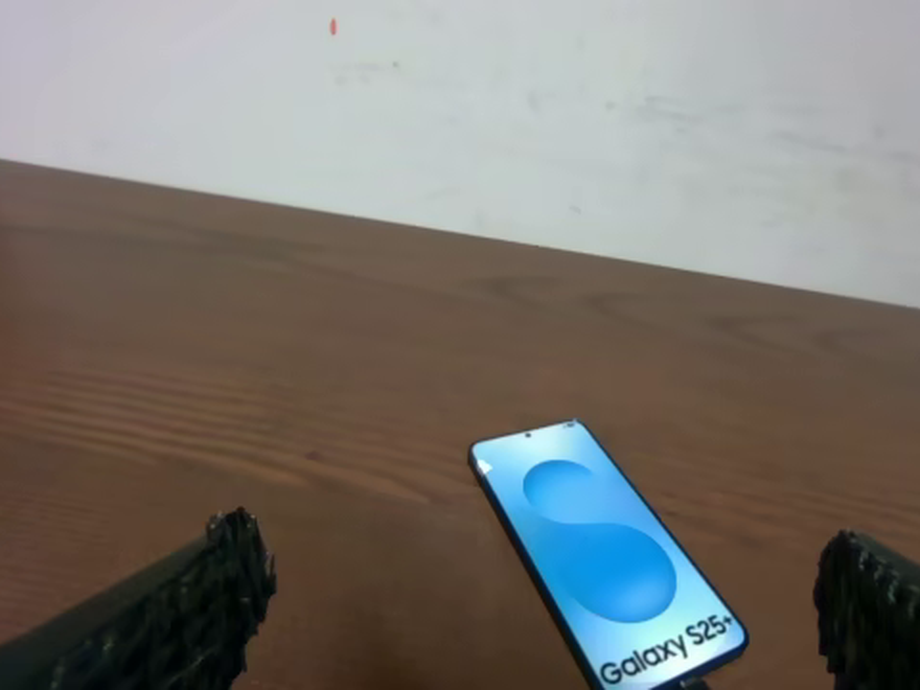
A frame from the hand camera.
What is the projected distance from the fingertips to the phone at (650,629) along the approach direction? In inches, please.
4.5
Side of the phone at (650,629) with respect to the end effector: left or right?
right
